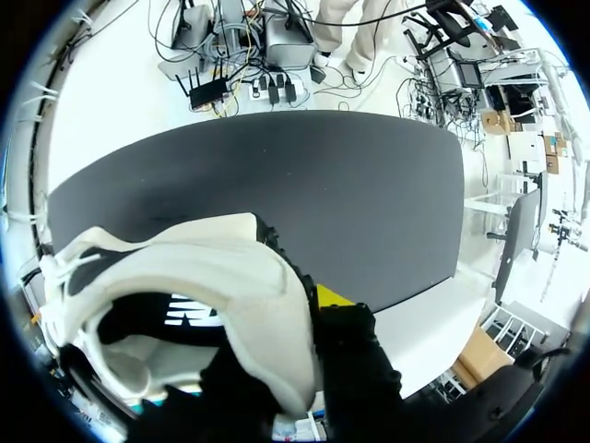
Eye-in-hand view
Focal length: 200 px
I'd like the distance from the camera to the spot at [309, 186].
Answer:
29.4 centimeters.
I'd like the distance from the camera to the spot at [299, 249].
Answer:
30.9 centimeters.
I'd like the distance from the camera to the spot at [368, 249].
Answer:
33.3 centimeters.
I'd like the distance from the camera to the spot at [315, 158].
Answer:
28.8 centimeters.
I'd like the distance from the camera to the spot at [456, 147].
Answer:
34.2 centimeters.
